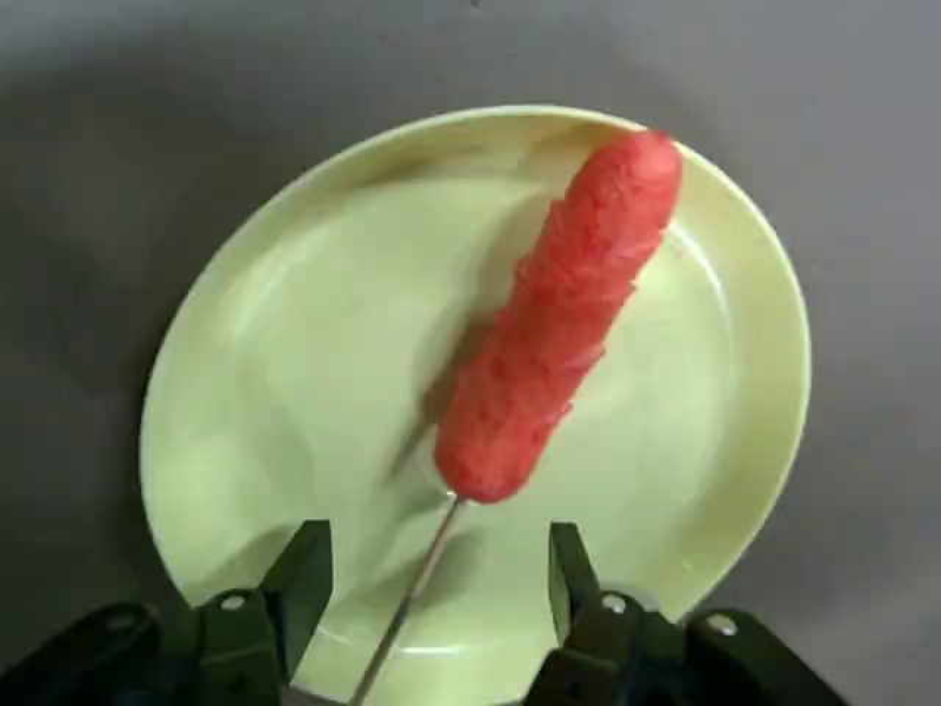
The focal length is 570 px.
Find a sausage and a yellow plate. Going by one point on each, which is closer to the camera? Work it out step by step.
Sausage: at (568, 315), depth ≈ 12.1 cm
Yellow plate: at (294, 411), depth ≈ 14.5 cm
Depths: 12.1 < 14.5
Closer to the camera: sausage
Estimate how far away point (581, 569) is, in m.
0.120
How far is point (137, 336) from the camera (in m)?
0.137
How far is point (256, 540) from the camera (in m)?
0.152
